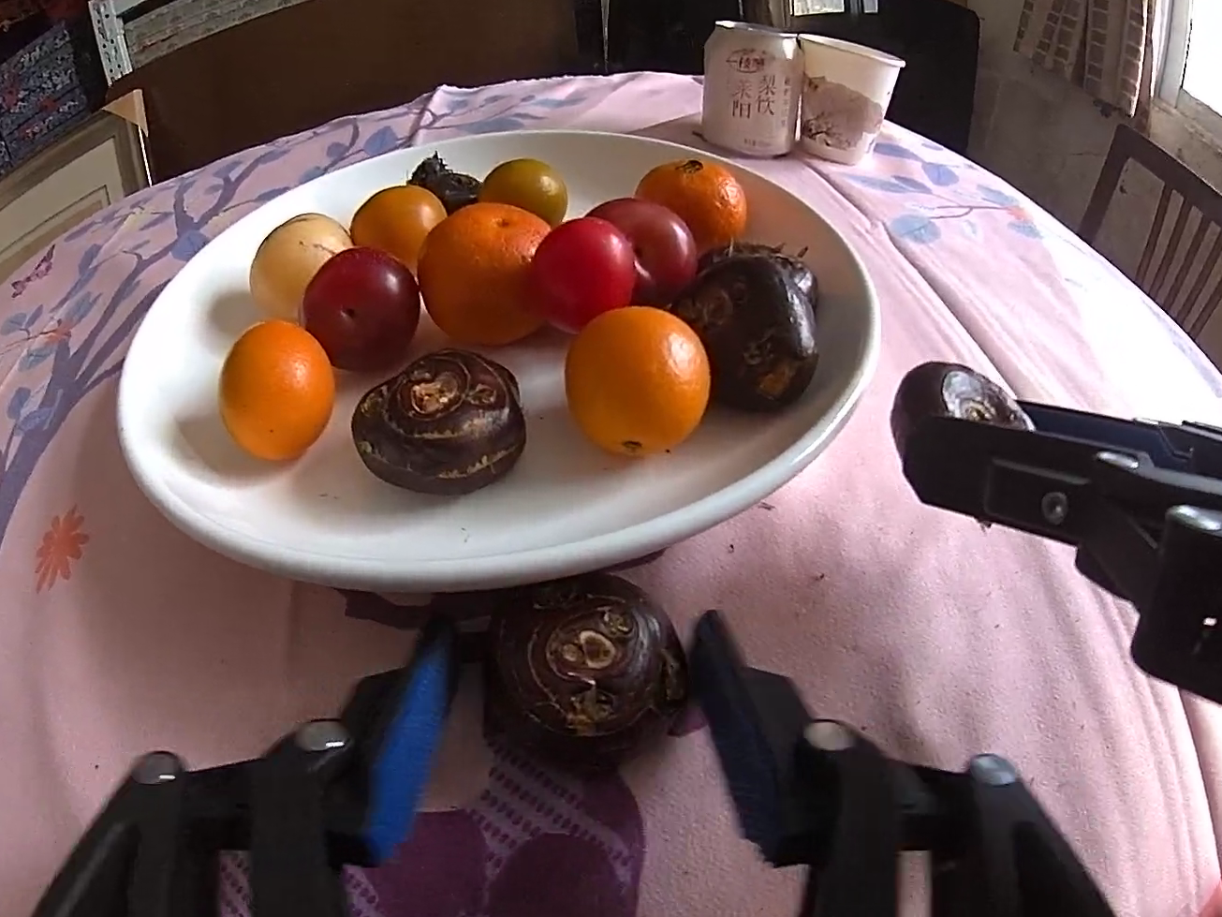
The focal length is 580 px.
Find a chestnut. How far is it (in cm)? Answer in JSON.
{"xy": [442, 429], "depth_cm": 12.8}
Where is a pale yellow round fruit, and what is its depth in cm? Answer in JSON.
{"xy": [301, 243], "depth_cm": 17.5}
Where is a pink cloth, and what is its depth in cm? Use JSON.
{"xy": [552, 898], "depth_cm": 9.2}
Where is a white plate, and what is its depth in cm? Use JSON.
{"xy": [578, 509], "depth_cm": 13.7}
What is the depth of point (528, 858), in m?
0.10
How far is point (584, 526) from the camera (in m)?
0.13
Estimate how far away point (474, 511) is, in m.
0.14
